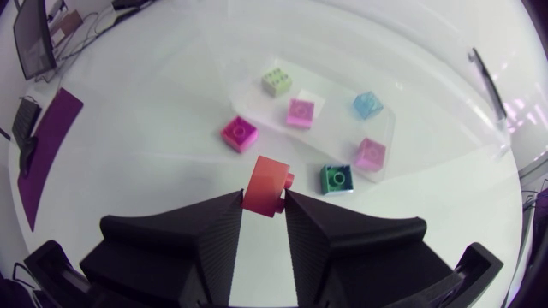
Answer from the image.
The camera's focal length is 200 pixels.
which farther the magenta brick at (238, 133) vs the red brick at (267, 186): magenta brick
the dark green brick at (336, 178) vs the container at (390, 128) nearer: dark green brick
the red brick at (267, 186) measured width (meters): 0.020
